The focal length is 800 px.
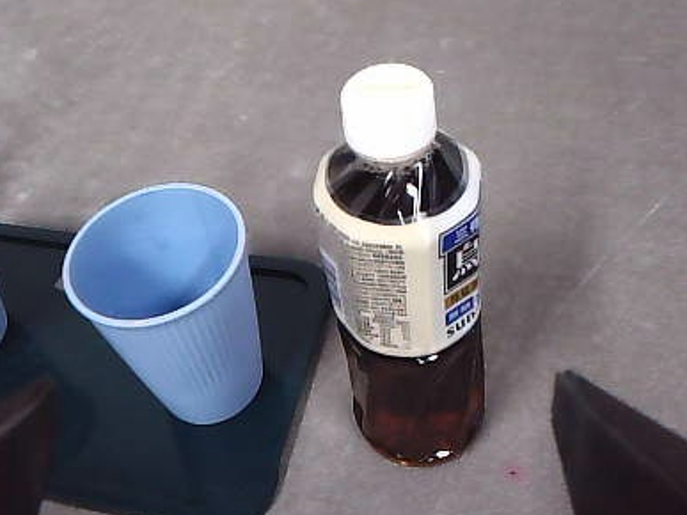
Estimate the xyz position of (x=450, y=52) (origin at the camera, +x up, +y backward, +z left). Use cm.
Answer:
(15.2, -58.9, -7.9)

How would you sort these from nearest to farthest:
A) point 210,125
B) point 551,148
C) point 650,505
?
point 650,505 < point 551,148 < point 210,125

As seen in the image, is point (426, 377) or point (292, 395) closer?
point (426, 377)

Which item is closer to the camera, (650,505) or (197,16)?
(650,505)

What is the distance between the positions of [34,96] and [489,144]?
0.349m

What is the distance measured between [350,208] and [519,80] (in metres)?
0.330

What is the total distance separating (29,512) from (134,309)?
0.296m

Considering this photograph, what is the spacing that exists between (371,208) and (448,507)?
0.579 ft

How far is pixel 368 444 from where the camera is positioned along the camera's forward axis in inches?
15.82

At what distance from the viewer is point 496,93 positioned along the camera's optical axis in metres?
0.555

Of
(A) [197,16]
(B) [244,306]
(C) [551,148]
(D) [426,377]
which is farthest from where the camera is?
(A) [197,16]

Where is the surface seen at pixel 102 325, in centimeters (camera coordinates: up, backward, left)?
(-2.9, -33.5, 10.1)

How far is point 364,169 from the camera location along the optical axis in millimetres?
269

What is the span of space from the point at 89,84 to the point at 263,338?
0.289 meters

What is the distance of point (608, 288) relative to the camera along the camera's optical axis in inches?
17.55

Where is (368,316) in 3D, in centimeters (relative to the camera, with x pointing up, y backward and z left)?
(-2.2, -30.5, -0.9)

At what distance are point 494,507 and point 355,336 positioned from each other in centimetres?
11.7

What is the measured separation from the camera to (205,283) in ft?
1.351

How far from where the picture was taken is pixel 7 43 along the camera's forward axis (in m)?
0.656

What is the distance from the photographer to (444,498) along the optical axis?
1.255 ft

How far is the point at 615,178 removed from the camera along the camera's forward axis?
0.495 metres

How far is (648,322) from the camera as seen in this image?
430 mm

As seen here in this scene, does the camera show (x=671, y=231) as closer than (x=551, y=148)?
Yes
